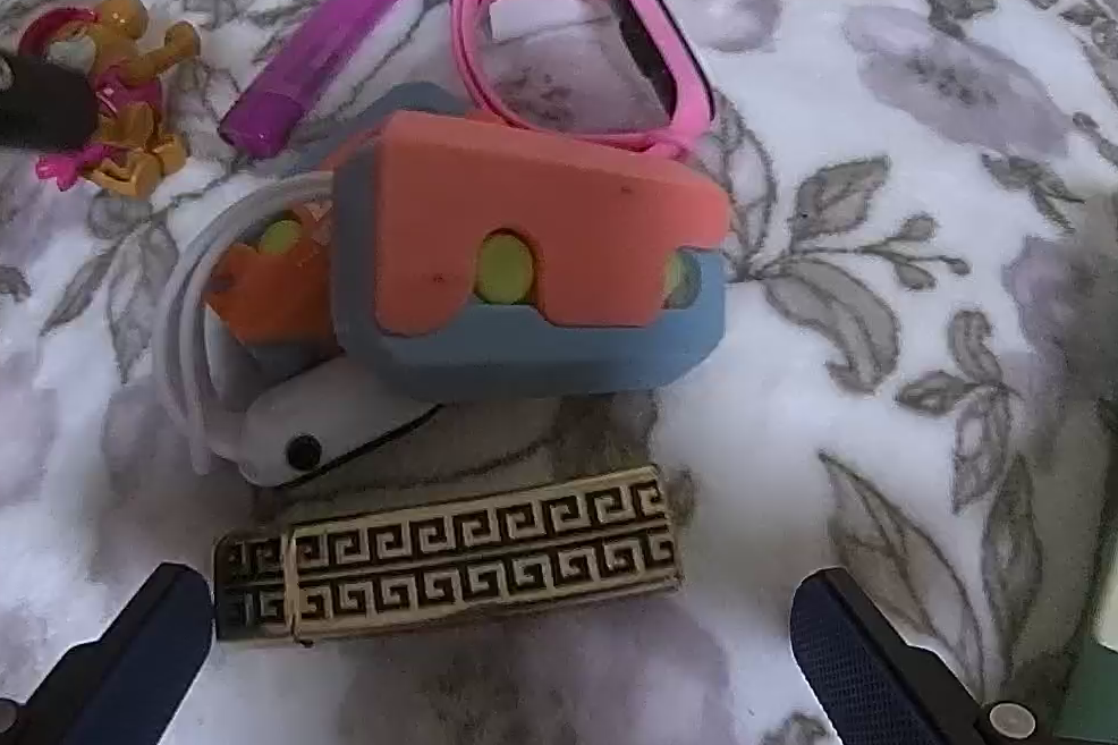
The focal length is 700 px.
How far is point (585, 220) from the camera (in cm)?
10.4
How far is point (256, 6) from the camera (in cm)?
19.6
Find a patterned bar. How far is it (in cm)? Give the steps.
Location: (581, 540)
Edges: (434, 504), (453, 620)
Span in the image = √((453 - 434)² + (620 - 504)²) = 118 px
Physical span ≈ 1.9 cm
Distance = focal length × physical span / span in the image = 700 × 1.9 / 118 = 11.3 cm
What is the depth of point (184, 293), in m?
0.105
